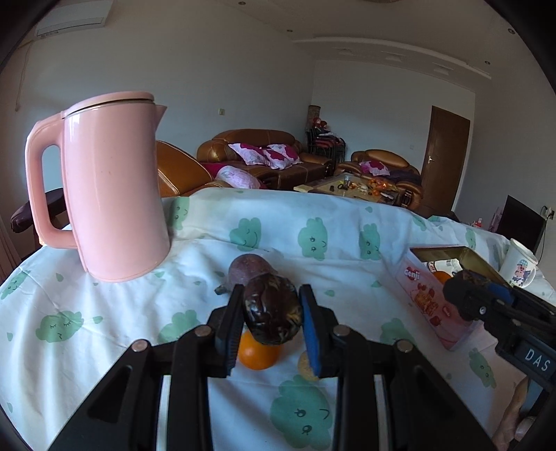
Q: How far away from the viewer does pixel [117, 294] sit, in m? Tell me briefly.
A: I'd say 0.190 metres.
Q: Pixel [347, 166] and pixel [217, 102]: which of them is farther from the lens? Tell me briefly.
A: Pixel [347, 166] is deeper.
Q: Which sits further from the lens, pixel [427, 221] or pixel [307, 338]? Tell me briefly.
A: Pixel [427, 221] is the farther one.
